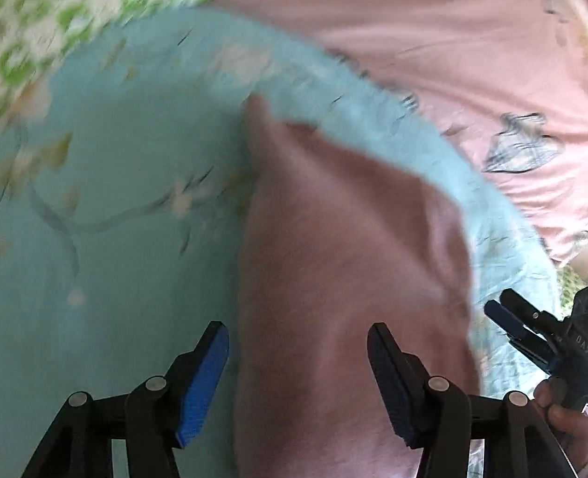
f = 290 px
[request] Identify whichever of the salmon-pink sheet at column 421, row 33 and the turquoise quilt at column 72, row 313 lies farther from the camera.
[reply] the salmon-pink sheet
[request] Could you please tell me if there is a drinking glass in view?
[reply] No, there isn't one
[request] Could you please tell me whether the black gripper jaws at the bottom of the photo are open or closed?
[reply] Open, with the jaws apart
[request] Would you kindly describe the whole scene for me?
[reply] A plain brownish-mauve piece of cloth lies on a blue-green fabric with a floral pattern, and a pink patterned fabric is visible towards the top right. Black gripper jaws reach in from the bottom edge. At the right edge, part of a hand can be seen beside another black device.
